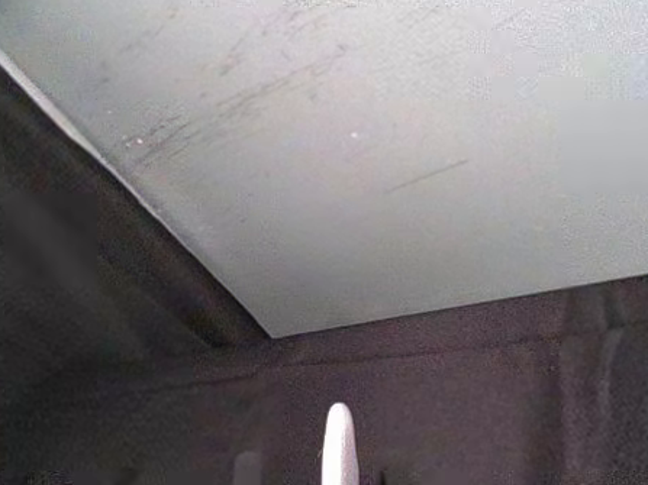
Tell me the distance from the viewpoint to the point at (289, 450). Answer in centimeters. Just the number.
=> 42.5
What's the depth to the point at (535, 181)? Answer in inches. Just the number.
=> 27.7
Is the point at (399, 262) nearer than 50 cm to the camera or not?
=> nope
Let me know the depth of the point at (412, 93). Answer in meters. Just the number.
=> 0.674
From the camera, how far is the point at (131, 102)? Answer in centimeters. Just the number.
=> 82.5
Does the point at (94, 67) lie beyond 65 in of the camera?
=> nope
